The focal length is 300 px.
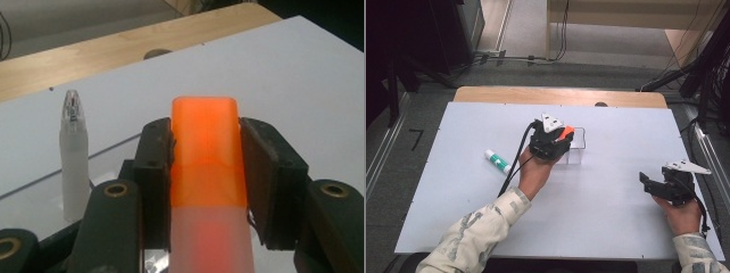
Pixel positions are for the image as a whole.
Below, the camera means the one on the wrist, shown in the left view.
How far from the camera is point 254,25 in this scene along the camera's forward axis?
1.614 ft

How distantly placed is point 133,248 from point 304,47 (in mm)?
433

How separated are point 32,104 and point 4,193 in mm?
102

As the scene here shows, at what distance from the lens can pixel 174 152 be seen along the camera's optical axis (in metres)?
0.091

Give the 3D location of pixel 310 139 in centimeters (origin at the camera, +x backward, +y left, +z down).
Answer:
(-30.3, -12.9, 0.4)

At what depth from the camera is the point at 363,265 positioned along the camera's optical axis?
0.050 meters

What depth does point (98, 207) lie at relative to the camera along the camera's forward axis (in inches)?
2.56

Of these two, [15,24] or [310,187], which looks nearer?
[310,187]

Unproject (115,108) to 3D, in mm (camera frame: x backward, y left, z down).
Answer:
(-301, 68, -28)

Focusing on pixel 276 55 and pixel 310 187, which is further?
pixel 276 55

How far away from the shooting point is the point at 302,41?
17.00 inches

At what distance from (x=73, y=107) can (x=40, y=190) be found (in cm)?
14.4

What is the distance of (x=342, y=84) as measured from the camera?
37.3 centimetres

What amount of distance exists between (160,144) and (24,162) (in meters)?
0.205

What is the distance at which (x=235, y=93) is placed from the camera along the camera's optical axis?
34.0 cm

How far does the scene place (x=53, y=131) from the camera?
0.272m

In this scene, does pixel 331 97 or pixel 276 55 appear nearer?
pixel 331 97
